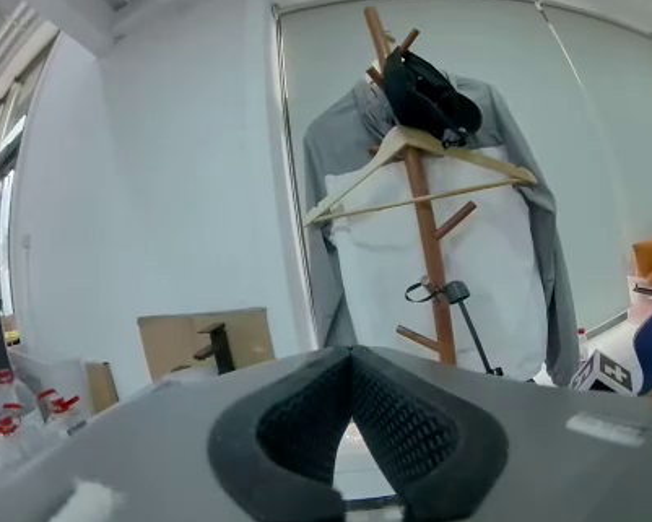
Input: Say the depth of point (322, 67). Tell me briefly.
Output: The depth is 101.3 centimetres.
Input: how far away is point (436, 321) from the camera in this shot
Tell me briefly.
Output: 43.0 centimetres, roughly.
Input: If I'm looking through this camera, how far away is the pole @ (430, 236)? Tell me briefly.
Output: It's 41.7 centimetres away.
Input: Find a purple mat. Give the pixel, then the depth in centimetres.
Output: This photo doesn't show any purple mat.
